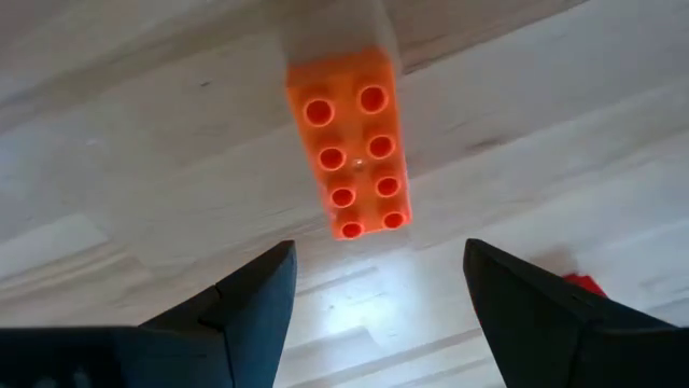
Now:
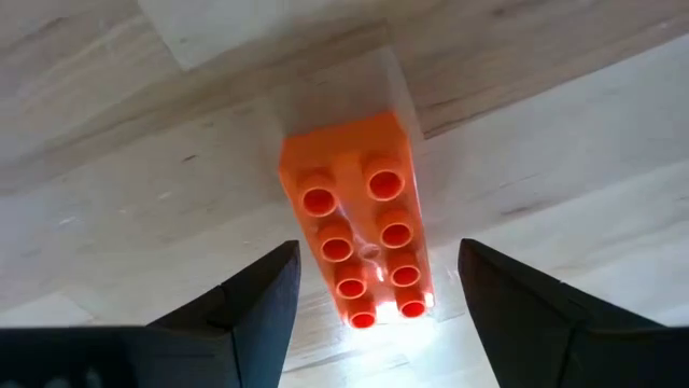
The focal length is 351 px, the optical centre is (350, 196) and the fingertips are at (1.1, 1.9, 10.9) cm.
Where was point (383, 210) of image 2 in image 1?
[370, 125]
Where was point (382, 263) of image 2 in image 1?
[368, 176]
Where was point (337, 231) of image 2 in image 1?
[332, 142]
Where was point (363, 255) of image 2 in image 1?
[353, 169]
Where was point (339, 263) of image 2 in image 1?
[333, 173]
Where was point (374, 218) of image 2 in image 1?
[363, 132]
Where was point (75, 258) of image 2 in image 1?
[96, 179]
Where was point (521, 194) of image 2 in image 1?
[483, 129]
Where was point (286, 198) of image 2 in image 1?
[291, 115]
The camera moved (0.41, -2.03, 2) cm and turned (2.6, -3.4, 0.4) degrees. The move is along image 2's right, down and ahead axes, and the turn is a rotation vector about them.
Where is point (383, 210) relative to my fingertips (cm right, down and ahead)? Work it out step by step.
In image 1: (370, 125)
Lens distortion: small
Corrected for the turn = (370, 125) rotated by (-2.6, 3.4, -0.4) degrees = (390, 141)
Shift in y = 141 - 210 = -69 px
Pixels from centre = 141 - 196 = -55 px
Depth = (focal length * move down - pixels from centre * move ahead) / shift = (351 * (-2.03) - (-55) * 2) / (-69) = (-712.53 - (-110)) / (-69) = -602.53 / (-69) = 8.7 cm
Right of the camera = (x - centre x) * depth / focal length = (383 - 350) * 8.7 / 351 = 0.8 cm
Down from the camera = (y - centre y) * depth / focal length = (210 - 196) * 8.7 / 351 = 0.3 cm
From the fingertips = (right, down, depth) - fingertips = (0.8, 0.3, 8.7) - (1.1, 1.9, 10.9) = (-0.3, -1.6, -2.2) cm
Between the fingers? no
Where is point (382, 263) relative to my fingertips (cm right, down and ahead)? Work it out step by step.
In image 1: (368, 176)
Lens distortion: small
Corrected for the turn = (368, 176) rotated by (-2.6, 3.4, -0.4) degrees = (389, 192)
Shift in y = 192 - 263 = -71 px
Pixels from centre = 192 - 196 = -4 px
Depth = (focal length * move down - pixels from centre * move ahead) / shift = (351 * (-2.03) - (-4) * 2) / (-71) = (-712.53 - (-8)) / (-71) = -704.53 / (-71) = 9.9 cm
Right of the camera = (x - centre x) * depth / focal length = (382 - 350) * 9.9 / 351 = 0.9 cm
Down from the camera = (y - centre y) * depth / focal length = (263 - 196) * 9.9 / 351 = 1.9 cm
From the fingertips = (right, down, depth) - fingertips = (0.9, 1.9, 9.9) - (1.1, 1.9, 10.9) = (-0.2, 0.0, -1.0) cm
Between the fingers? yes
